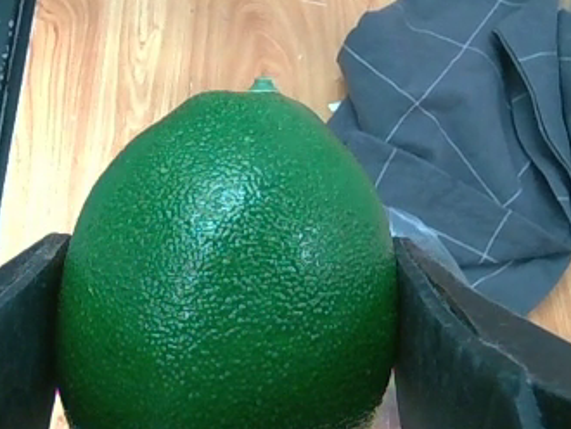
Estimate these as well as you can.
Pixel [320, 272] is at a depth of 11.2 centimetres.
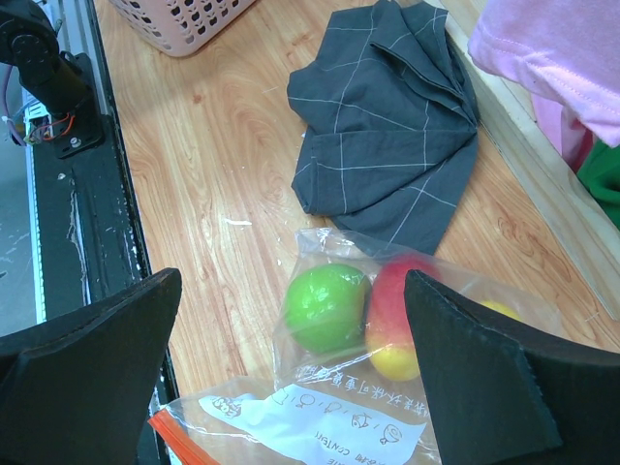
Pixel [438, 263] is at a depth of 35.8 centimetres.
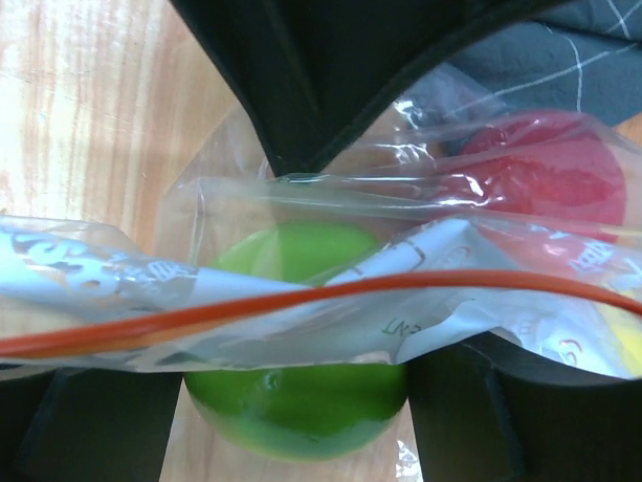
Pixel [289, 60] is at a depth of 9.1 centimetres.
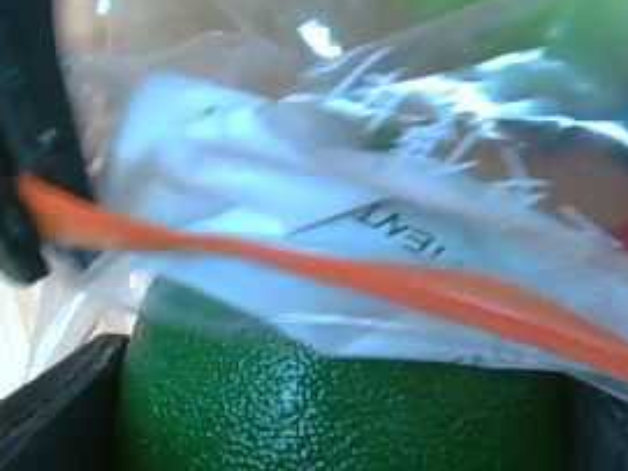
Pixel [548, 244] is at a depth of 11.5 centimetres.
